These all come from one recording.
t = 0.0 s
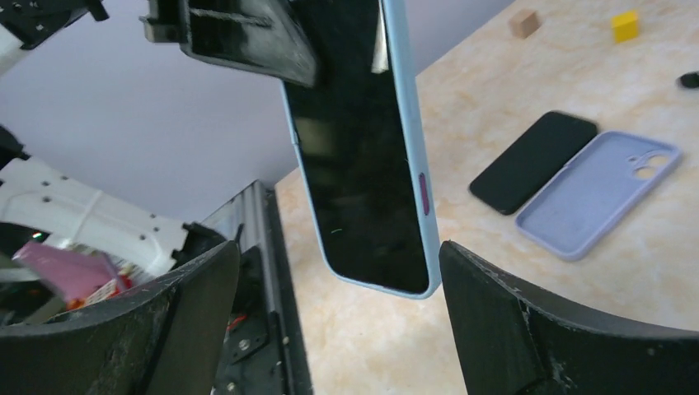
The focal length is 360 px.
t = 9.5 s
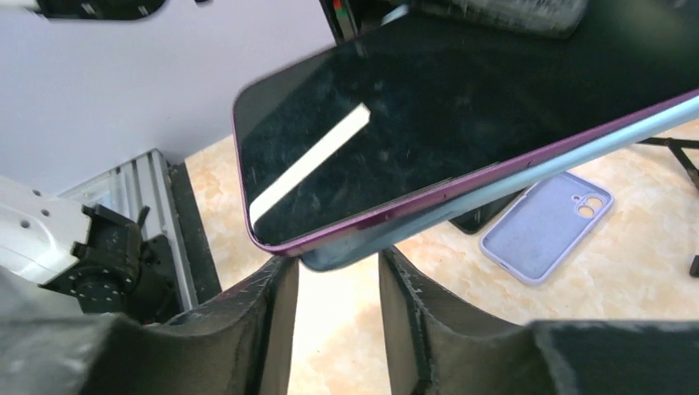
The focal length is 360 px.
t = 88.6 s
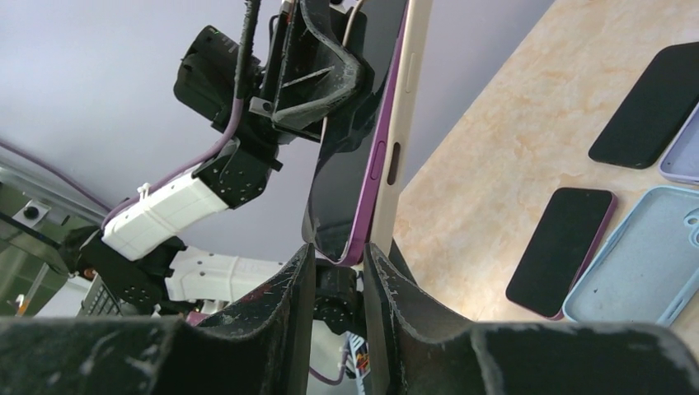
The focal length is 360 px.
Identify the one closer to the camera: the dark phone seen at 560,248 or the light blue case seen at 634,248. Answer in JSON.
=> {"estimate": "light blue case"}
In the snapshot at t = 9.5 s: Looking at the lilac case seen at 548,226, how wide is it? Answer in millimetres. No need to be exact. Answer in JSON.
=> {"estimate_mm": 80}
